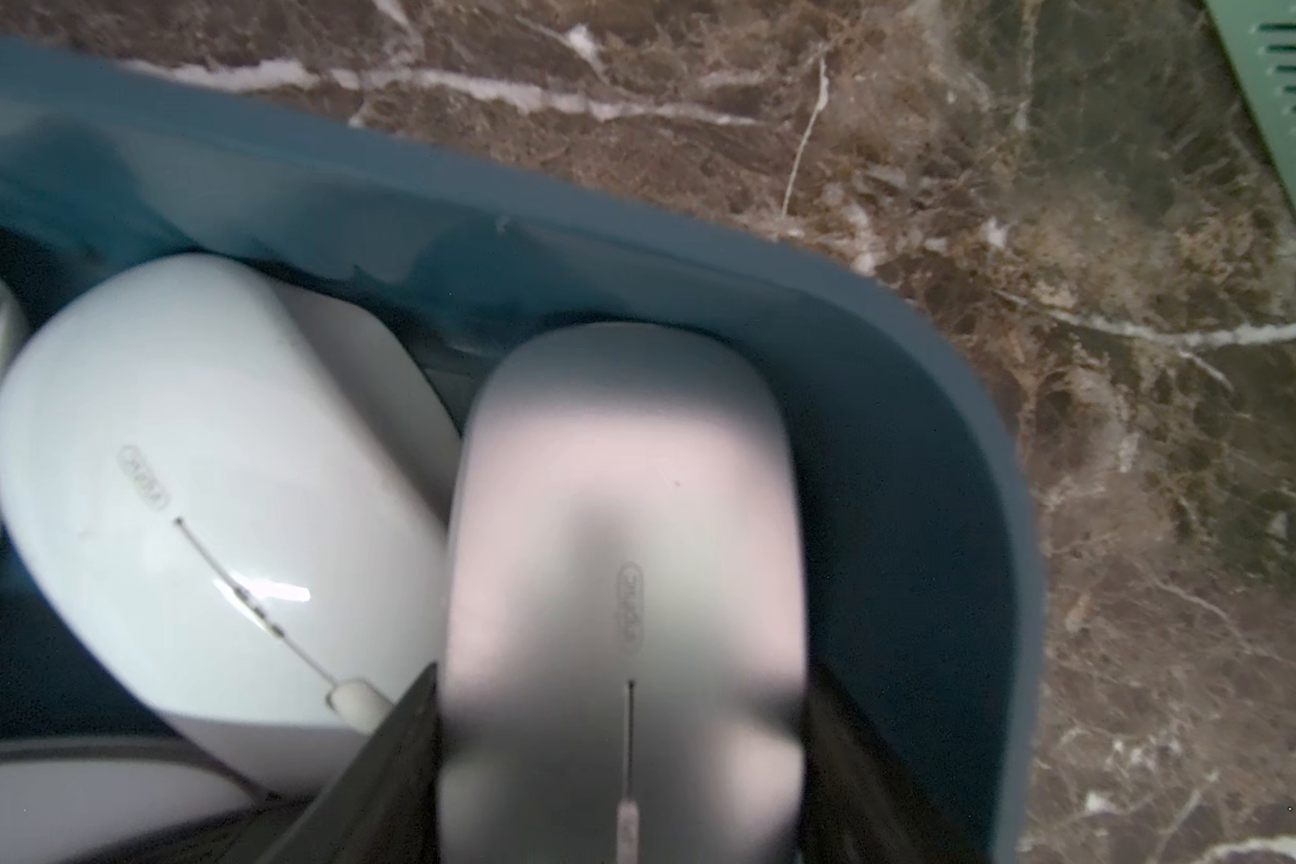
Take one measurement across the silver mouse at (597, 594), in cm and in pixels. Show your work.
Actual size ≈ 5.4 cm
Endpoints: (450, 592), (803, 597)
Size in pixels = √((803 − 450)² + (597 − 592)²) = 353 px
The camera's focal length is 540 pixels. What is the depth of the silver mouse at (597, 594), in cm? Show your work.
Depth = focal length × actual size / size in pixels = 540 × 5.4 / 353 = 8.3 cm
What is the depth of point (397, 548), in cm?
9.5
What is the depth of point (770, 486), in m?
0.09
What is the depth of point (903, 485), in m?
0.09
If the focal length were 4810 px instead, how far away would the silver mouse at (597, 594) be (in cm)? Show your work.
Depth = focal length × actual size / size in pixels = 4810 × 5.4 / 353 = 73.6 cm
